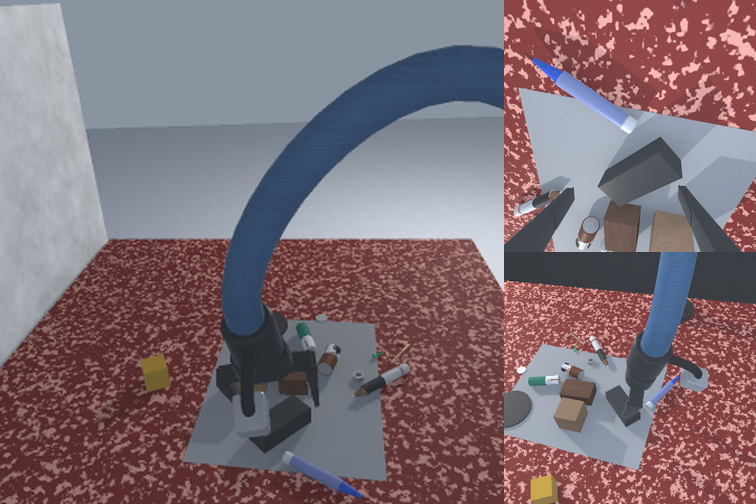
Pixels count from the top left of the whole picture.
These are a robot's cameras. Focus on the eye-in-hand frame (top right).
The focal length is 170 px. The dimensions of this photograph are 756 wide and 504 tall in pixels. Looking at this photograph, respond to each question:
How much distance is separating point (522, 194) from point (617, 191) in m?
0.18

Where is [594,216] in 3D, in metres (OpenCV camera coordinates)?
(-0.054, 0.139, 0.258)

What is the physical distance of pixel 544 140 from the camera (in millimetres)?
206

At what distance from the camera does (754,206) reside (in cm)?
18.4

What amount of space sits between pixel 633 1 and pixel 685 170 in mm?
164

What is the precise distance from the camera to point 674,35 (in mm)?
126

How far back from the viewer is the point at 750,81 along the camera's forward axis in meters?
0.13

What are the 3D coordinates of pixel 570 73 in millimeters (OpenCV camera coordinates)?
(-56, -50, 160)

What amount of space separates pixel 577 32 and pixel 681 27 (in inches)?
3.35

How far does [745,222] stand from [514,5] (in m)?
0.33

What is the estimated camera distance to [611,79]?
153 millimetres

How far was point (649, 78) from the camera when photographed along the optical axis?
0.14m

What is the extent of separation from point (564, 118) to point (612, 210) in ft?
0.43

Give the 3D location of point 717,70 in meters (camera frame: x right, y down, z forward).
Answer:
(0.071, -0.045, 0.130)

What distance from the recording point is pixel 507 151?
0.23 metres

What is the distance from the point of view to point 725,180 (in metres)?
0.18

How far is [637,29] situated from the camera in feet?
0.43

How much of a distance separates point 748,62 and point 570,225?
1.088ft
